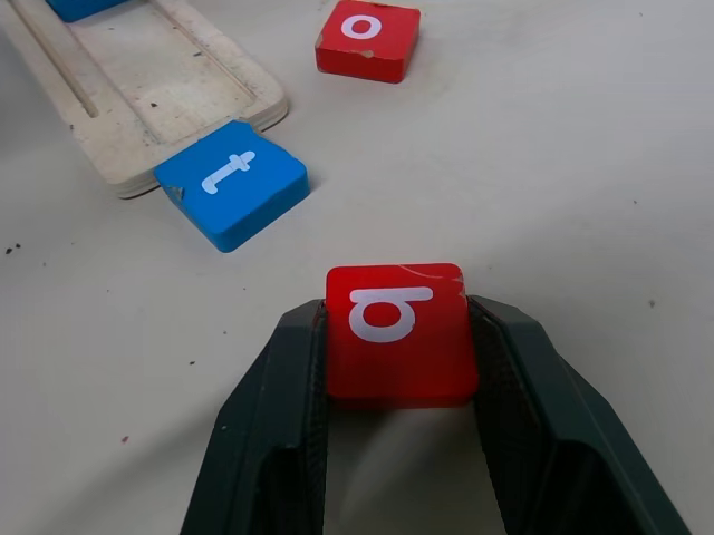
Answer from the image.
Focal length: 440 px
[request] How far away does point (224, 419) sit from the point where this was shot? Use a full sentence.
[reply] From where the picture was taken, point (224, 419) is about 6.4 centimeters away.
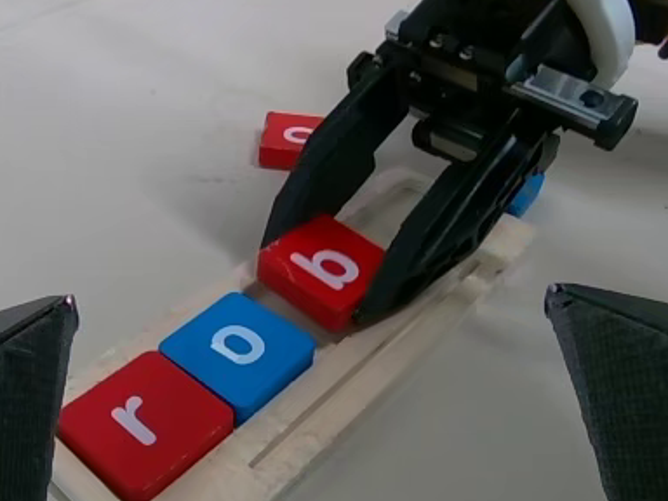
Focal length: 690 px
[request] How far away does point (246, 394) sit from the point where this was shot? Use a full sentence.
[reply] From where the picture was taken, point (246, 394) is about 16.7 centimeters away.
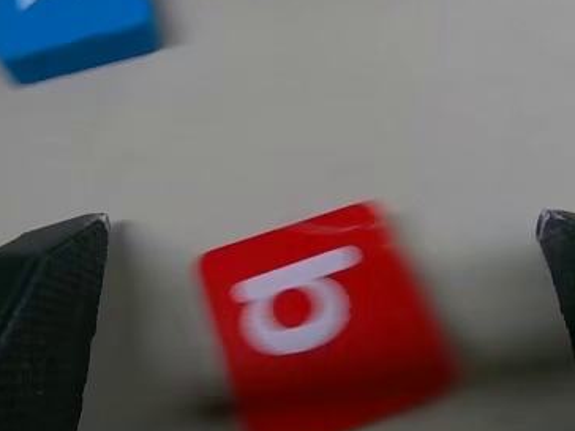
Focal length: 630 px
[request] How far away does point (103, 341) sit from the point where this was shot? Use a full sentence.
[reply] From where the picture was taken, point (103, 341) is about 9.9 centimeters away.
